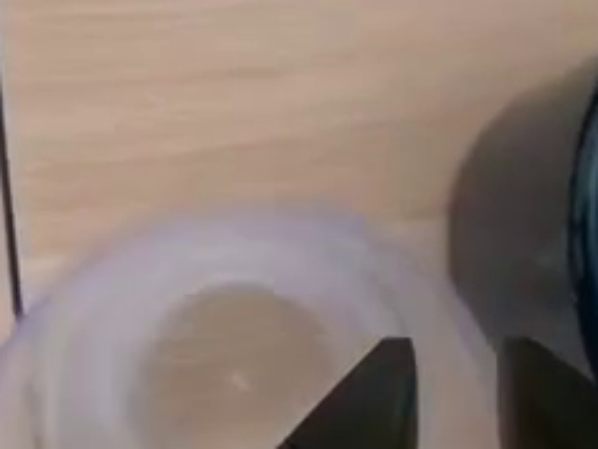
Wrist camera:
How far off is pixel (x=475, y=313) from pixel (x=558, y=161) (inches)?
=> approx. 1.8 inches
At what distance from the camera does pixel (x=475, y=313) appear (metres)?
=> approx. 0.198 metres
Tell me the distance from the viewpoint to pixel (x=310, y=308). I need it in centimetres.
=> approx. 19.5 centimetres
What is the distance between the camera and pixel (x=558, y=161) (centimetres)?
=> approx. 20.3 centimetres
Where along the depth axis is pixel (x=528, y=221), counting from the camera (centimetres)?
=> approx. 20.1 centimetres
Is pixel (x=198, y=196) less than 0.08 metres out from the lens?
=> no
